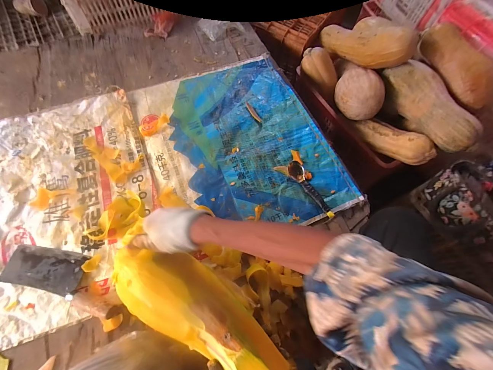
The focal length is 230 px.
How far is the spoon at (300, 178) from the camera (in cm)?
57.2
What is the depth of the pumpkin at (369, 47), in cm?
76.6
